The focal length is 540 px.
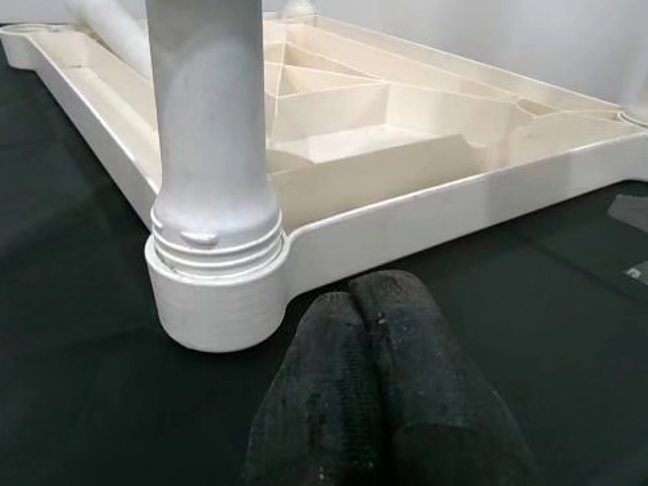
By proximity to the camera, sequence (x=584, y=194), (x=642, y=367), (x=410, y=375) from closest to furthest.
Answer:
1. (x=410, y=375)
2. (x=642, y=367)
3. (x=584, y=194)

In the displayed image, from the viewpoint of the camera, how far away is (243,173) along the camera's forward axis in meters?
0.177

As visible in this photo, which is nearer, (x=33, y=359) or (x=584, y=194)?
(x=33, y=359)

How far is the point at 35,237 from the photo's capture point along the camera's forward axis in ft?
0.877

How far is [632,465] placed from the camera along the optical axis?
0.600 feet

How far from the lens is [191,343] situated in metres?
0.197

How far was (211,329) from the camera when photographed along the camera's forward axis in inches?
7.50

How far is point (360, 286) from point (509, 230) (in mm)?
240

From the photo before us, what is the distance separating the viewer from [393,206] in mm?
233

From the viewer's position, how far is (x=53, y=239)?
26.6 cm

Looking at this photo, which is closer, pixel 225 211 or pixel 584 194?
pixel 225 211

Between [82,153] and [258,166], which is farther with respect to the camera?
[82,153]

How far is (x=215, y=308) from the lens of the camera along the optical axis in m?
0.187

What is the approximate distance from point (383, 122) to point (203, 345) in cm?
26.9

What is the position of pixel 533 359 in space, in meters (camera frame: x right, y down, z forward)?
(0.086, 0.048, 0.220)

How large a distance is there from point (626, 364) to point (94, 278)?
9.21 inches

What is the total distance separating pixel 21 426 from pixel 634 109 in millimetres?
388

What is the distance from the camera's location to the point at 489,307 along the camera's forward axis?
24.4 cm

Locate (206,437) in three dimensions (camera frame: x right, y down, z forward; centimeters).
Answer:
(-4.0, 6.6, 18.0)

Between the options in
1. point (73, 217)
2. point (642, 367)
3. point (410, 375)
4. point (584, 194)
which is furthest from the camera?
point (584, 194)

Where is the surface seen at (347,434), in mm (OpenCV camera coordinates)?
(3, 22, 61)

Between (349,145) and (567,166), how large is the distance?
14.0 centimetres

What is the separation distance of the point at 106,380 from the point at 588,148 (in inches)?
11.04
